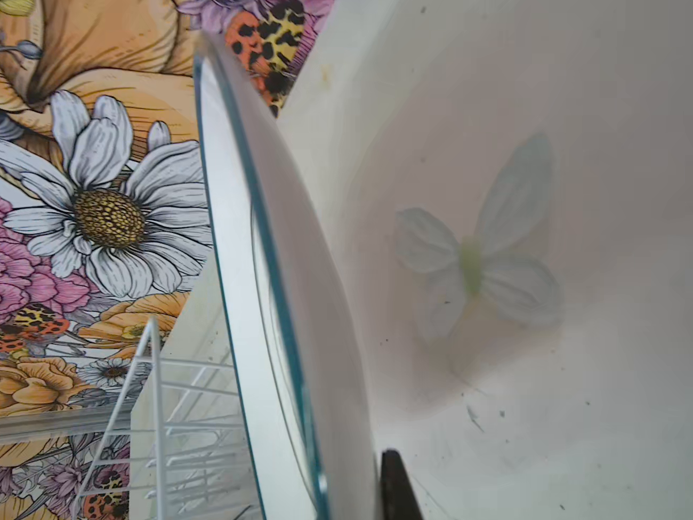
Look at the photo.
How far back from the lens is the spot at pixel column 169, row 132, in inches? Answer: 16.8 in
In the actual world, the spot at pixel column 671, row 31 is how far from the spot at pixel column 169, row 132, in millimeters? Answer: 444 mm
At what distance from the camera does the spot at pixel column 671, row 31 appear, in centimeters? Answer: 13.4 cm
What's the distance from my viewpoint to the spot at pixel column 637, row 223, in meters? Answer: 0.134 m
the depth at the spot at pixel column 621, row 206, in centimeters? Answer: 13.9 cm
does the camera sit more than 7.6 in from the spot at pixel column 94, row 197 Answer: yes
